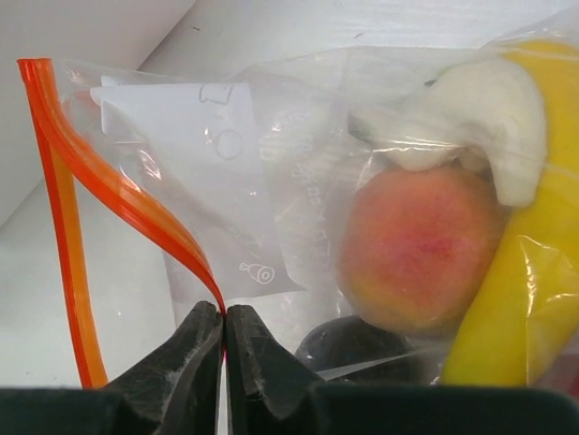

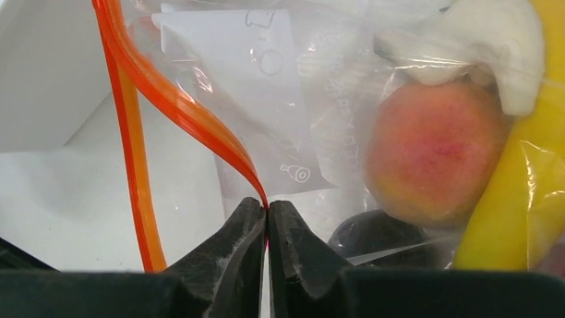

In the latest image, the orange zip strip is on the left.
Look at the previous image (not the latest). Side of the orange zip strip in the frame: left.
